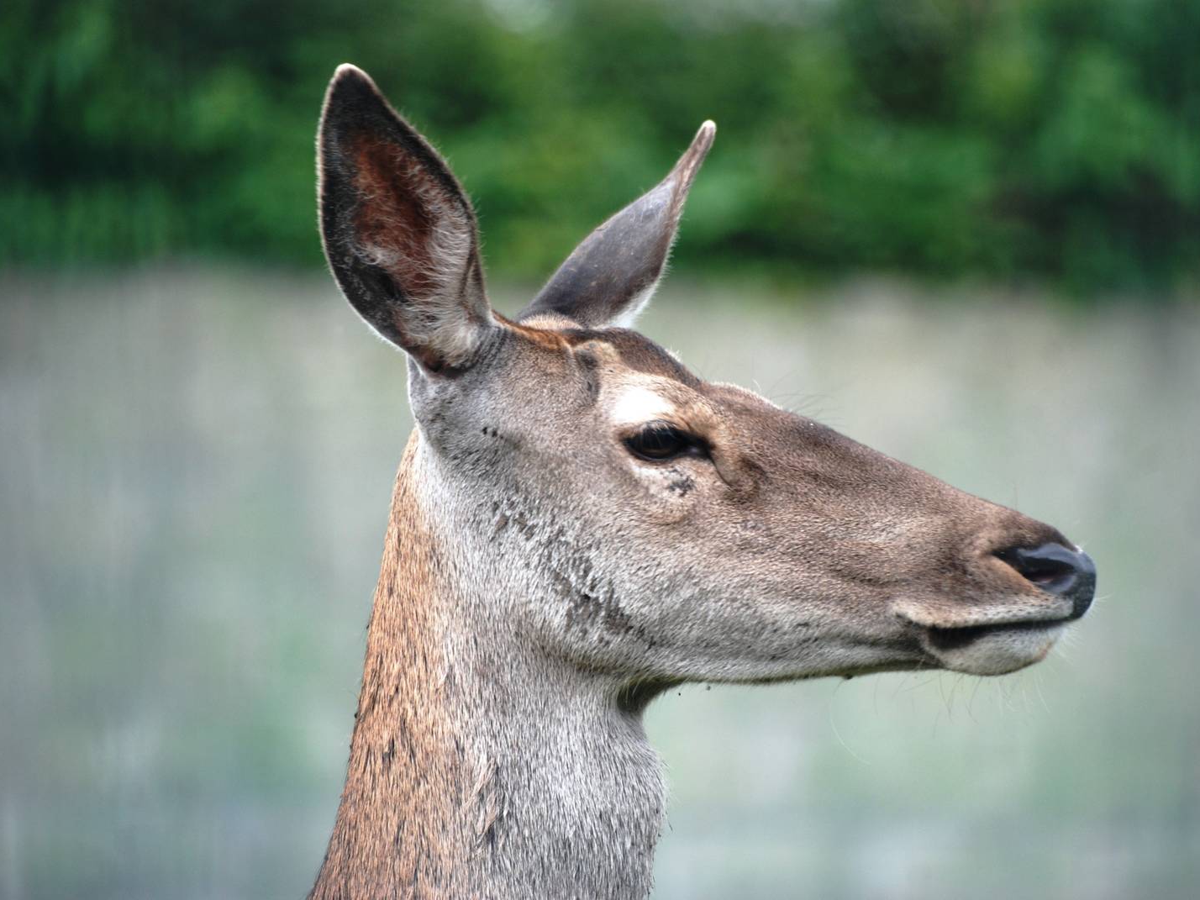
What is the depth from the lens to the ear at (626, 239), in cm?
771.0
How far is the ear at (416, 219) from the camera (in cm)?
751.0
